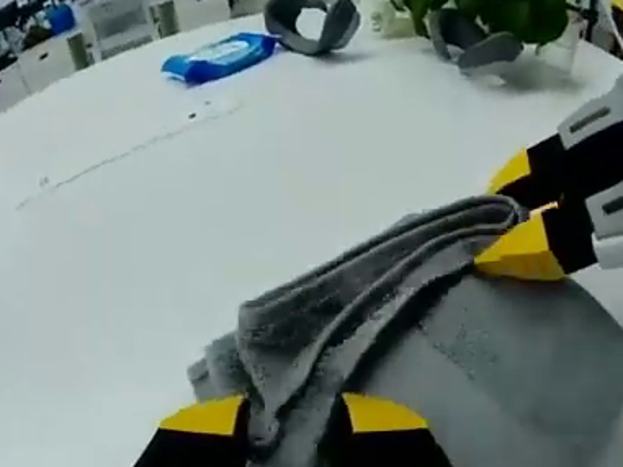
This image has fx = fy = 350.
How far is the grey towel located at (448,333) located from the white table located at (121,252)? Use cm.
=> 23 centimetres.
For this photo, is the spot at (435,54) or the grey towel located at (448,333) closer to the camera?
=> The grey towel located at (448,333).
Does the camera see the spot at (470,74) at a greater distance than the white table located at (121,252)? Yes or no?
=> Yes.
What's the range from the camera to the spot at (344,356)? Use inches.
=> 5 inches.
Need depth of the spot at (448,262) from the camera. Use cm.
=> 16 centimetres.
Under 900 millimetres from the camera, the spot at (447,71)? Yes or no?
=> Yes.
